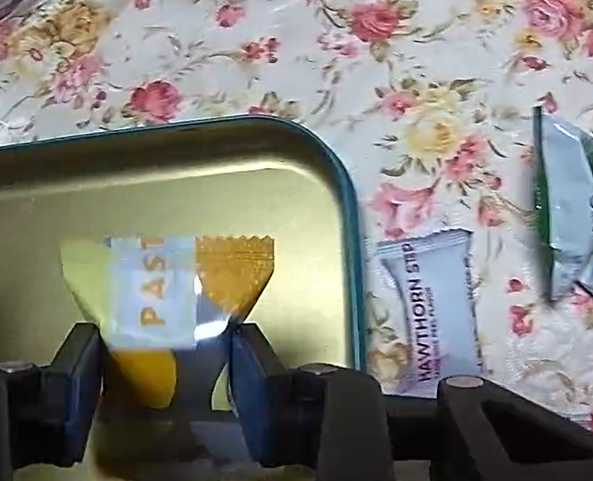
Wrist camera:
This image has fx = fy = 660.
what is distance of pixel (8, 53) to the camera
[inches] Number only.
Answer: 11.9
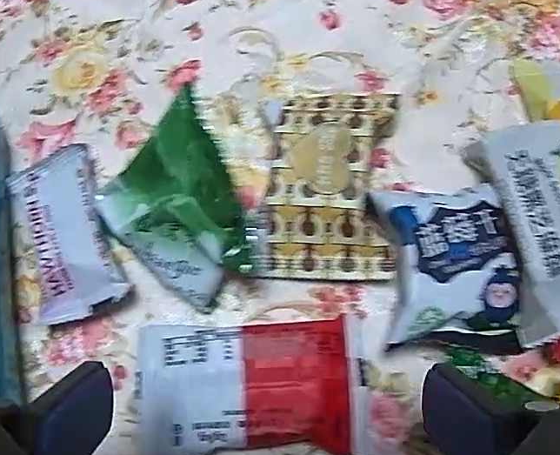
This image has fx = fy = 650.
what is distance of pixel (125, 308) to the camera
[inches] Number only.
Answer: 8.8
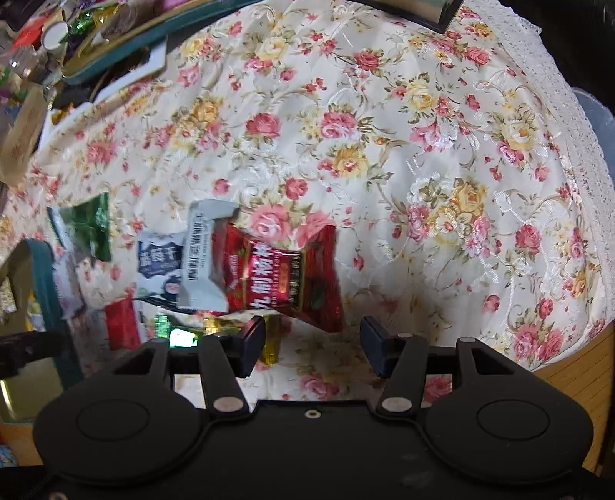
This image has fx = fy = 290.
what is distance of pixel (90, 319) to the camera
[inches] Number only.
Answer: 8.1
